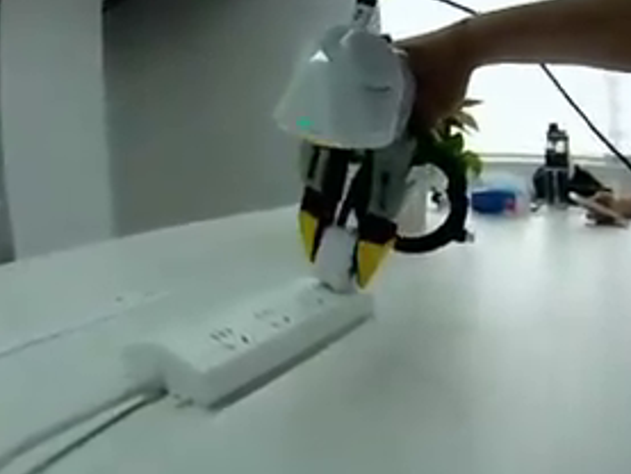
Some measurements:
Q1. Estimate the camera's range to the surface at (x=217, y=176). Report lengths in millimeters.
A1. 3063

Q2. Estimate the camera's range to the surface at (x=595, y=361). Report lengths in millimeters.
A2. 292

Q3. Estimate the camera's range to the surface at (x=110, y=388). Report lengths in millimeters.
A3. 279

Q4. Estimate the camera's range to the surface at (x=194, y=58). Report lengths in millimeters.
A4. 3033

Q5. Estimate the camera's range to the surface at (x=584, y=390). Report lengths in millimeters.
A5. 253

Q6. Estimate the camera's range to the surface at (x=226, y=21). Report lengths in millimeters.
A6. 2877

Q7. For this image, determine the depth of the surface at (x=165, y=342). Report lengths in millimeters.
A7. 288

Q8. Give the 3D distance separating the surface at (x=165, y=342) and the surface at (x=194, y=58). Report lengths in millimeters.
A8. 3110

